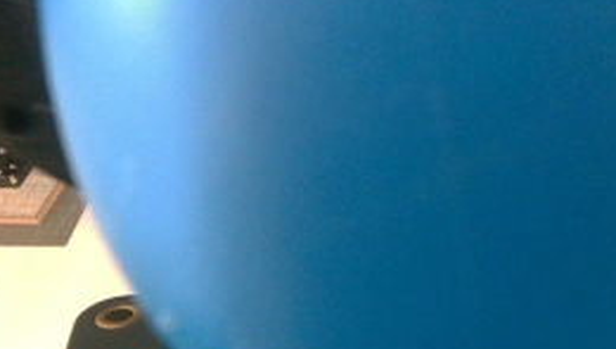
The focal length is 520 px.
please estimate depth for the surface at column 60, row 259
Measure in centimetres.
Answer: roughly 130.3 cm
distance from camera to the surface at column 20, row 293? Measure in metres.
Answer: roughly 1.231 m
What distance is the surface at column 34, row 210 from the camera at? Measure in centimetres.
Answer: roughly 142.8 cm
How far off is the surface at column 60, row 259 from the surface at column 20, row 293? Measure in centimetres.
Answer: roughly 11.6 cm
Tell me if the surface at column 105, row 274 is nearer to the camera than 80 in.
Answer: yes
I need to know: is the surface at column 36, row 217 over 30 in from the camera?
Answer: yes
